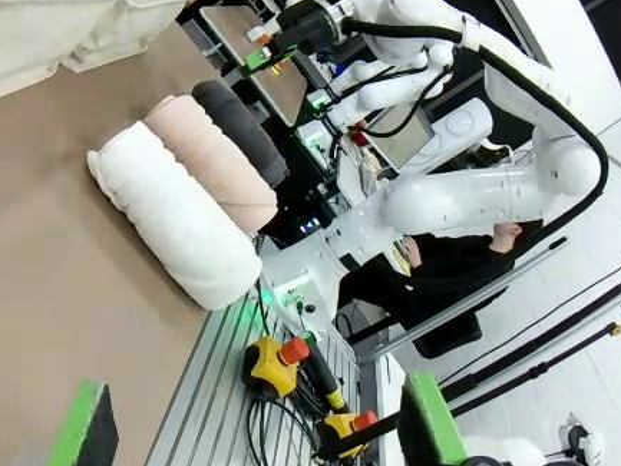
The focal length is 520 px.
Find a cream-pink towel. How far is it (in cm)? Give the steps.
Pixel: (211, 158)
Opposite edges: (162, 103), (269, 221)
Size in pixels = √((269 − 162)² + (221 − 103)²) = 159 px
Real size ≈ 21.0 cm
Depth = focal length × real size / size in pixels = 520 × 21.0 / 159 = 68.7 cm
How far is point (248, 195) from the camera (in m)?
0.681
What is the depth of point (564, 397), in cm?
247.7
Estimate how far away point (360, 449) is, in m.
0.912
